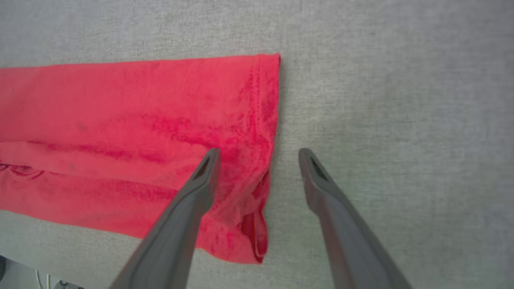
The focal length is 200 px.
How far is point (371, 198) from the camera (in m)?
0.122
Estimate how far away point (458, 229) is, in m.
0.112
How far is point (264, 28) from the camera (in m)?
0.142
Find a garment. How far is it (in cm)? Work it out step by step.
Location: (113, 127)
Opposite edges: (139, 62), (139, 237)
Span in pixels = 237 - 62 = 175 px
True span ≈ 13.9 cm
Depth = focal length * true span / span in pixels = 200 * 13.9 / 175 = 15.9 cm
